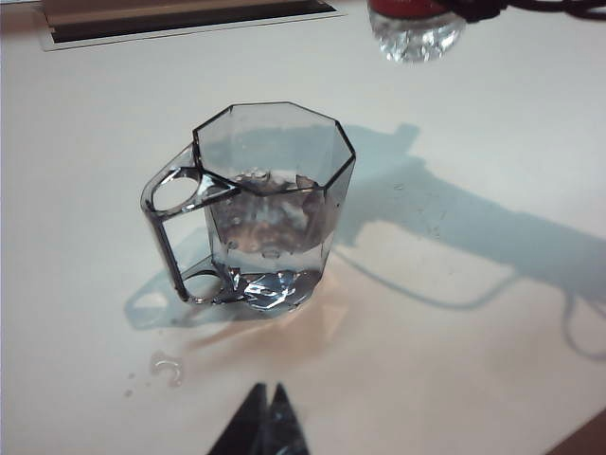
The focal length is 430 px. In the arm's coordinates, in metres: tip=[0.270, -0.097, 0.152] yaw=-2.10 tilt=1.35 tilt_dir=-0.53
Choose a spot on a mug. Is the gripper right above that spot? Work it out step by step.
Mug: at (270, 165)
Where the gripper would land: below the picture
Error right in the picture ≈ -0.017 m
Error up in the picture ≈ 0.171 m
Picture right, in the arm's axes = (cos(yaw), sin(yaw)) = (cos(-2.10), sin(-2.10)) = (-0.505, -0.863)
Picture up, in the arm's axes = (-sin(yaw), cos(yaw)) = (0.863, -0.505)
Move = error right × picture right + error up × picture up = -0.017 × (-0.505, -0.863) + 0.171 × (0.863, -0.505) = (0.156, -0.072) m
New position = tip + move = (0.270, -0.097) + (0.156, -0.072) = (0.426, -0.169) m
Distance to move = √(0.156² + (-0.072)²) = 0.172 m
Lined up (within 0.02 m)? 0.172 ≥ 0.02, so no
